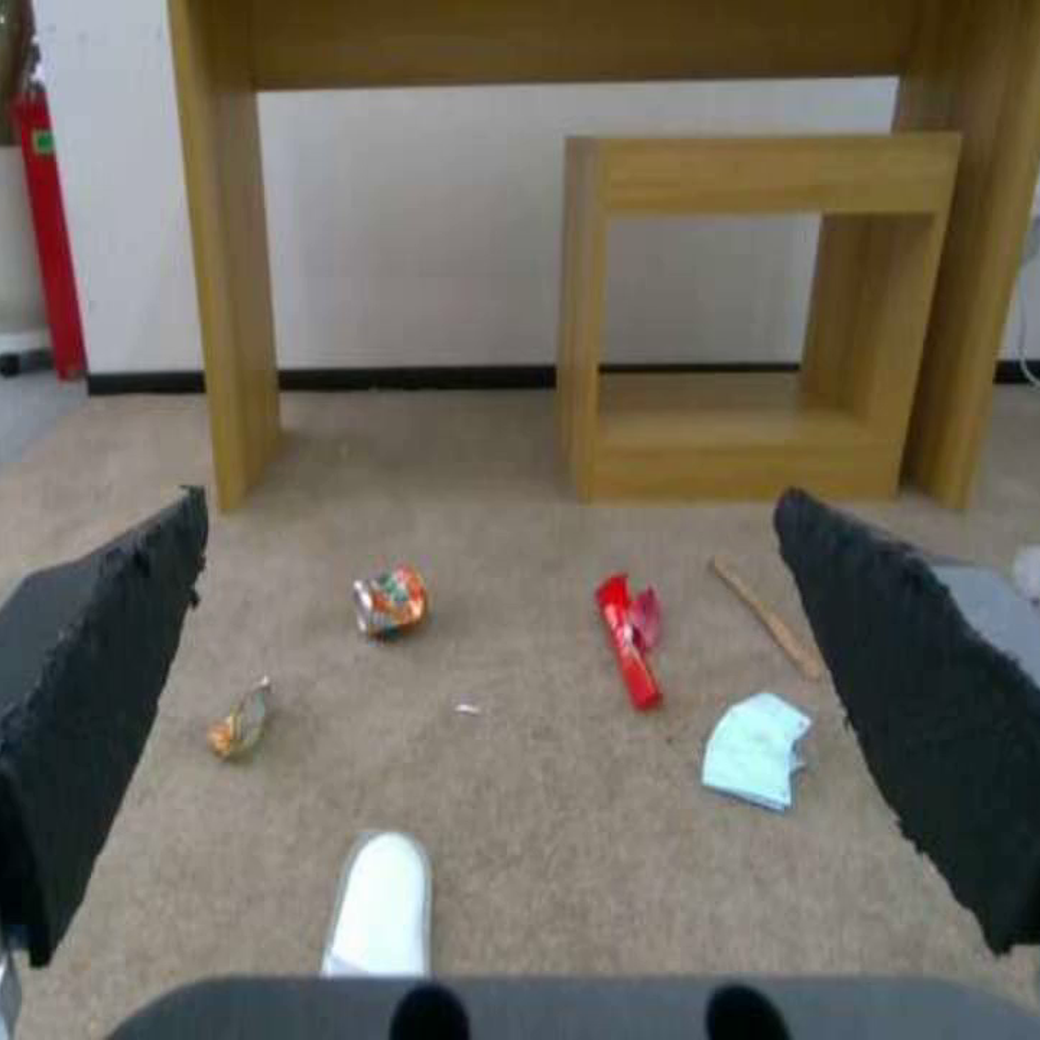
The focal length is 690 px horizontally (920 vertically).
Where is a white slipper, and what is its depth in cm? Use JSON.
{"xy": [377, 936], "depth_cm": 57.2}
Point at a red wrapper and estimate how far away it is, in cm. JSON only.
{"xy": [613, 597], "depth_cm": 97.8}
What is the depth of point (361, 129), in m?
1.70
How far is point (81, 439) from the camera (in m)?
1.62
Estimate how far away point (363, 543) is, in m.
1.19
